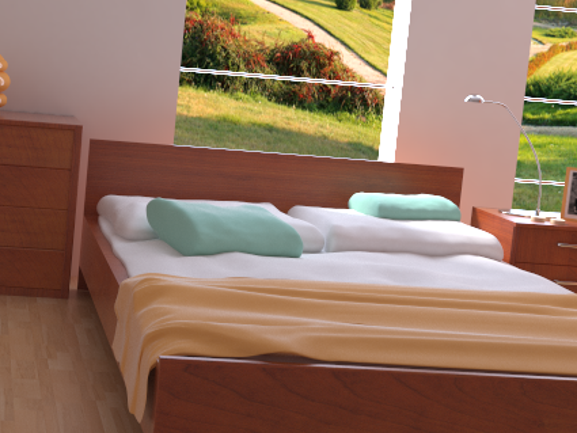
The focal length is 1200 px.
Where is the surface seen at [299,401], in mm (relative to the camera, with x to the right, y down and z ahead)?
(20, 383, 2551)

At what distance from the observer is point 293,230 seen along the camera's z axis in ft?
12.4

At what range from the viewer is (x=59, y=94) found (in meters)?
4.51

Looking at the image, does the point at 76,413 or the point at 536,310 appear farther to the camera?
the point at 536,310

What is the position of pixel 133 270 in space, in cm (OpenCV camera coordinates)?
(-43, 15, 333)

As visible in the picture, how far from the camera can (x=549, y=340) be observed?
288 cm

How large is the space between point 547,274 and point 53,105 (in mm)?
1894

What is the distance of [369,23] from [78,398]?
421 cm

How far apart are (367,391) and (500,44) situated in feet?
8.66

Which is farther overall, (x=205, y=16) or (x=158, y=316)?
(x=205, y=16)

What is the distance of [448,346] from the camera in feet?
9.02

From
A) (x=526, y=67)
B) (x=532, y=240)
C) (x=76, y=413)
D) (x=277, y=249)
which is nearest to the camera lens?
(x=76, y=413)

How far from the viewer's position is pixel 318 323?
110 inches

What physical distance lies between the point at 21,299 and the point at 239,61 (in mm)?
2960

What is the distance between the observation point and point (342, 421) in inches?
102

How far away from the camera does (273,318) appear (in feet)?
9.22

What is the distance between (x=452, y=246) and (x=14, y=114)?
5.33 ft

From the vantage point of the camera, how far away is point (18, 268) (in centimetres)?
417

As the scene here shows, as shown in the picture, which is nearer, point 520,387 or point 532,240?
point 520,387

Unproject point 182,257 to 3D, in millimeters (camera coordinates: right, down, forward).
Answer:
(-308, 119, 3504)

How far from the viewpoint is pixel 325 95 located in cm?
691

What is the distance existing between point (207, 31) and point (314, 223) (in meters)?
2.75

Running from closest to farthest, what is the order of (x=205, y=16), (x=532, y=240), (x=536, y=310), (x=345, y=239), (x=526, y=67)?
(x=536, y=310) < (x=345, y=239) < (x=532, y=240) < (x=526, y=67) < (x=205, y=16)
